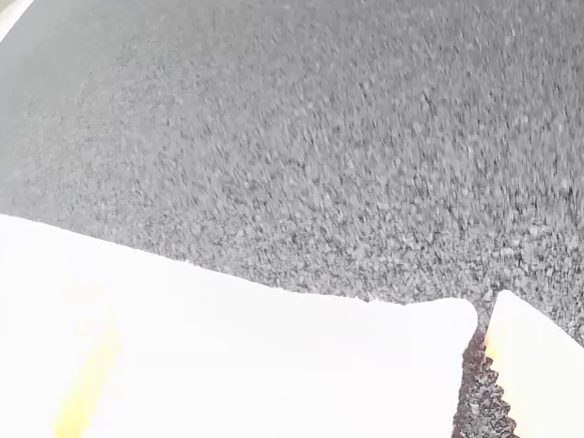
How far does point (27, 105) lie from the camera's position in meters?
0.350

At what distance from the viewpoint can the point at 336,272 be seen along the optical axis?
14.3 cm

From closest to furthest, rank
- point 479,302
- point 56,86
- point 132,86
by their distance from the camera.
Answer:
point 479,302
point 132,86
point 56,86

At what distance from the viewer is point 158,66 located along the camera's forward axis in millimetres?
259

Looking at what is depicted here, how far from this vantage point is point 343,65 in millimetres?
187

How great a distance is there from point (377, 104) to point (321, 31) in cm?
5.8

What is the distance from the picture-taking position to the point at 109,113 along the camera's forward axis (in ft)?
0.851

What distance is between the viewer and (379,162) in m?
0.156

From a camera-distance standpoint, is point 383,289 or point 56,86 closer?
point 383,289

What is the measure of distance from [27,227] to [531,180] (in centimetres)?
23.8

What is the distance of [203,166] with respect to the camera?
0.638ft

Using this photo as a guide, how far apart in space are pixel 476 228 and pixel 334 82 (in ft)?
0.274

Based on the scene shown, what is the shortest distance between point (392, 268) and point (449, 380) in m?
0.039

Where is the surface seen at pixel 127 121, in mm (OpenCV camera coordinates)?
(-82, -49, 244)

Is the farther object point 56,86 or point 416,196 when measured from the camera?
point 56,86

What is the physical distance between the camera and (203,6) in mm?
275

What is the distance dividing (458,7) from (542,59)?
4.6cm

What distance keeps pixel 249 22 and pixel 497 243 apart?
0.560ft

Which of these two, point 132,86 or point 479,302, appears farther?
point 132,86

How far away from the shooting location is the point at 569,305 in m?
0.106

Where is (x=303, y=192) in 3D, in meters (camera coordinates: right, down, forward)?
(0.004, -0.008, 0.164)

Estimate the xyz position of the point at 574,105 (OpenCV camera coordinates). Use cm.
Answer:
(8.5, -3.5, 13.1)

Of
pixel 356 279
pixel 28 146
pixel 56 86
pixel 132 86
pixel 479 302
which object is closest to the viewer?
pixel 479 302
